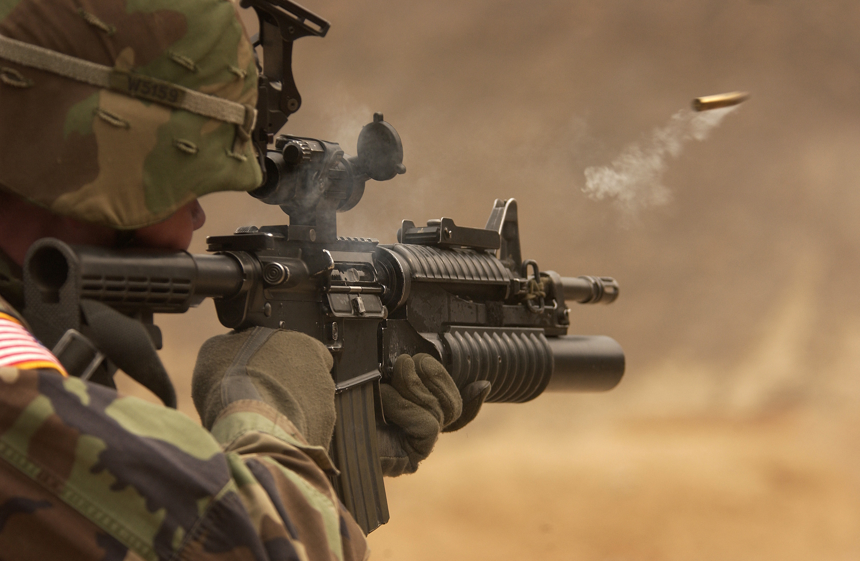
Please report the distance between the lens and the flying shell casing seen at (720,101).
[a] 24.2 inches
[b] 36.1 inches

b

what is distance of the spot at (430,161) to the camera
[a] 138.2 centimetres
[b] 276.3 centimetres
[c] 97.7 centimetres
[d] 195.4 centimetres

c

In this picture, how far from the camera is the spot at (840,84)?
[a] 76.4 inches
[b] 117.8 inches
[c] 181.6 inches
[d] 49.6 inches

d

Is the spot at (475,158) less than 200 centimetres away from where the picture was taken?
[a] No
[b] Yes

b

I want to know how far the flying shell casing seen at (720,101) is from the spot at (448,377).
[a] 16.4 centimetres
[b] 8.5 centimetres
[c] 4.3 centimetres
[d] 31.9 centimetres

d

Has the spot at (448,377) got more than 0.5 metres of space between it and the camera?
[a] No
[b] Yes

b

